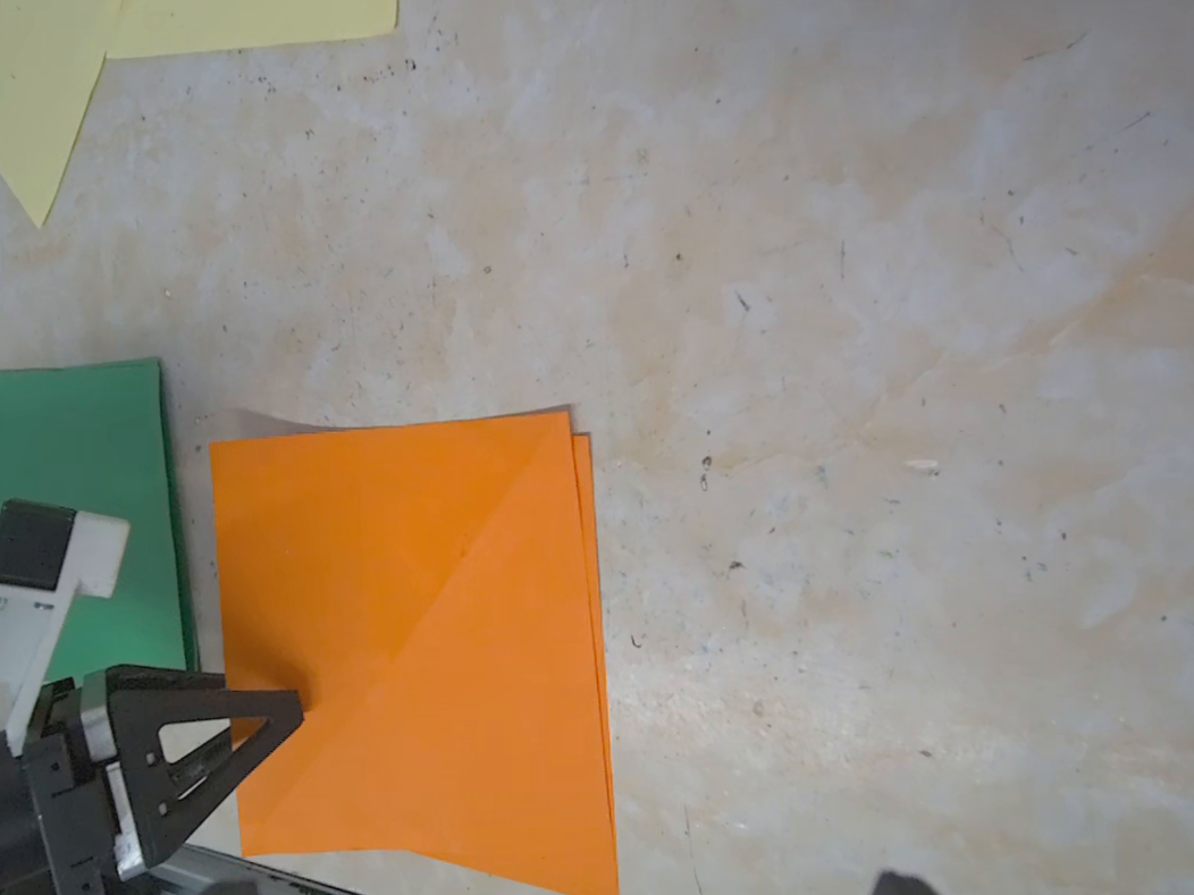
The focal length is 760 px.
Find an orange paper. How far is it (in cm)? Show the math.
Location: (406, 549)
Endpoints: (399, 428), (427, 856)
Size in the image = √((427 - 399)² + (856 - 428)²) = 429 px
Physical size ≈ 19.3 cm
Depth = focal length · physical size / size in the image = 760 · 19.3 / 429 = 34.2 cm
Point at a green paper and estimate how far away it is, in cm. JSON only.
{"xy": [74, 427], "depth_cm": 45.3}
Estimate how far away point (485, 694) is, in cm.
34.0
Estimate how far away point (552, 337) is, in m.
0.301
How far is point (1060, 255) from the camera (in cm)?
22.0
